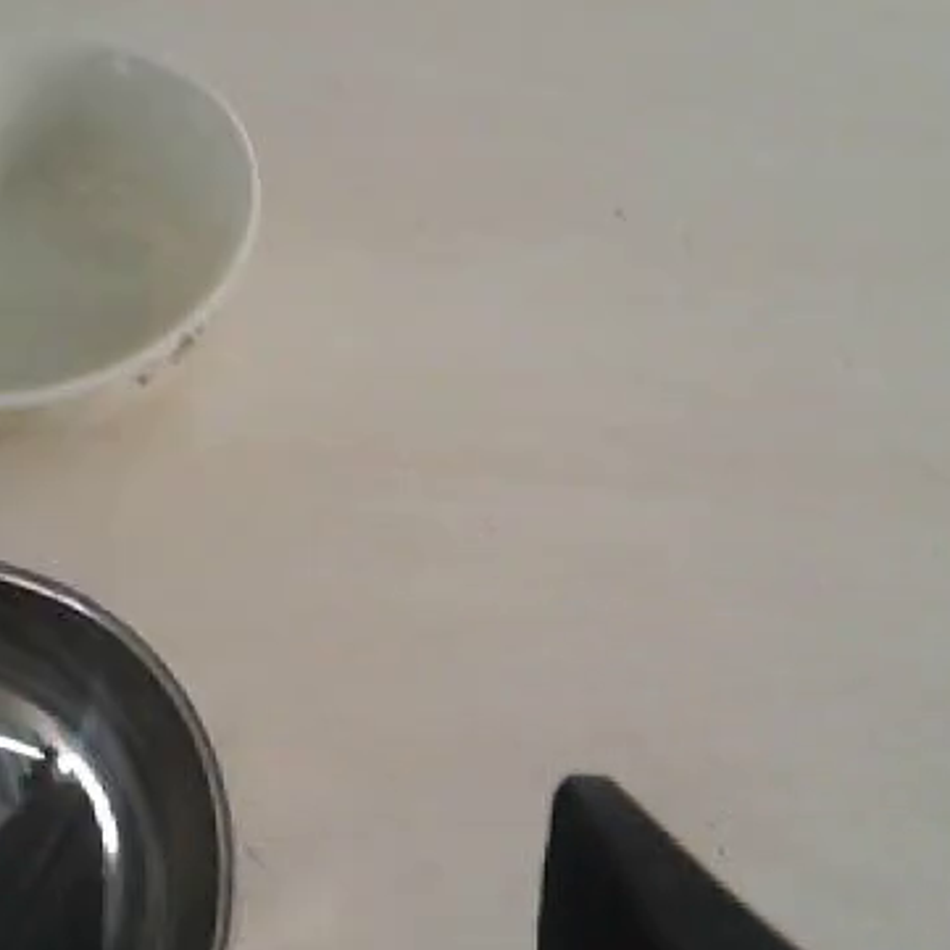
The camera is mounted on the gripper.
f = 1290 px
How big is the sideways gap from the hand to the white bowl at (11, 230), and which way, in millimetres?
left: 94 mm

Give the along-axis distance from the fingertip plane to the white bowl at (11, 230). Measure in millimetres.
~308 mm

